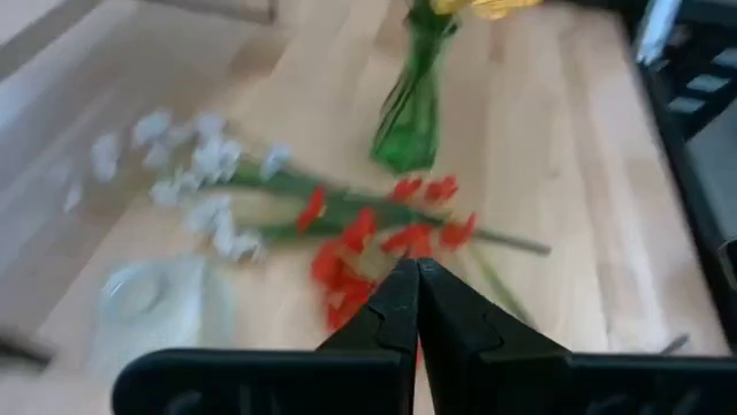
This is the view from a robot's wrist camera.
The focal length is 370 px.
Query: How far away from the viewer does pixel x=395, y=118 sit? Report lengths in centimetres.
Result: 31.7 centimeters
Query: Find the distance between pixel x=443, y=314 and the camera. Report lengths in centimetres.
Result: 7.4 centimeters
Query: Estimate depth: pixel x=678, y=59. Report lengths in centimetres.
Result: 59.7 centimeters
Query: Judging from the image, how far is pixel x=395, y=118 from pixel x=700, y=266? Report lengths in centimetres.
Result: 29.6 centimeters
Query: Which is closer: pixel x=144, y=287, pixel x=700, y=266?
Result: pixel x=144, y=287
